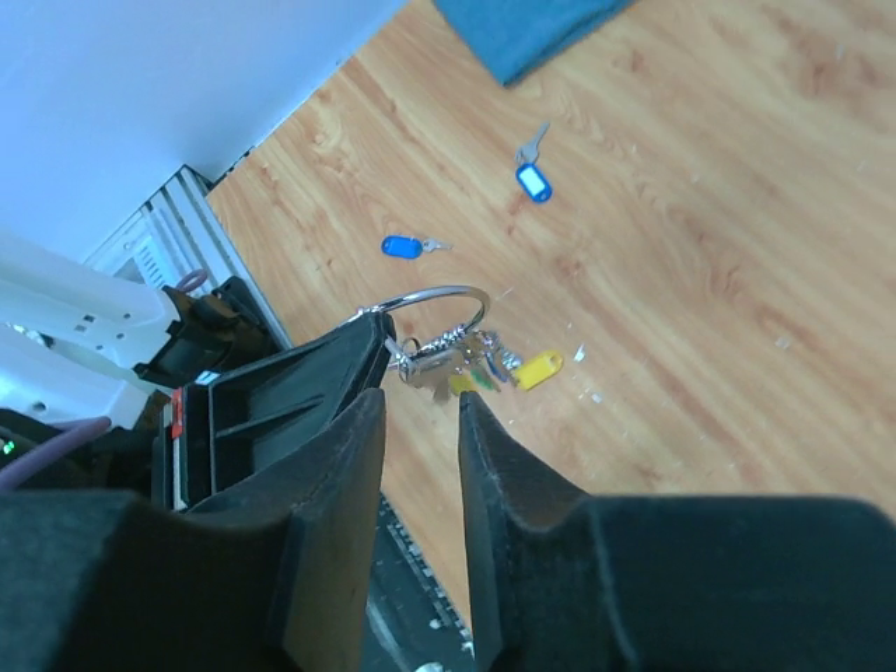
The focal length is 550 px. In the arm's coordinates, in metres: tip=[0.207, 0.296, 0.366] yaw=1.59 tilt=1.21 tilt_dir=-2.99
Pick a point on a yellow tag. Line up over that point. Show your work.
Yellow tag: at (538, 368)
Spot straight below the gripper: (570, 476)
Offset right in the picture ≈ -0.022 m
Offset up in the picture ≈ 0.095 m
Picture right, in the arm's axes = (cos(yaw), sin(yaw)) = (cos(1.59), sin(1.59)) = (-0.019, 1.000)
Picture up, in the arm's axes = (-sin(yaw), cos(yaw)) = (-1.000, -0.019)
Move = offset right * picture right + offset up * picture up = -0.022 * (-0.019, 1.000) + 0.095 * (-1.000, -0.019) = (-0.095, -0.024) m
Target = tip + move = (0.207, 0.296) + (-0.095, -0.024) = (0.112, 0.272) m
Distance to move = sqrt((-0.095)^2 + (-0.024)^2) = 0.098 m
Already lined up (within 0.02 m)? 0.098 >= 0.02, so no
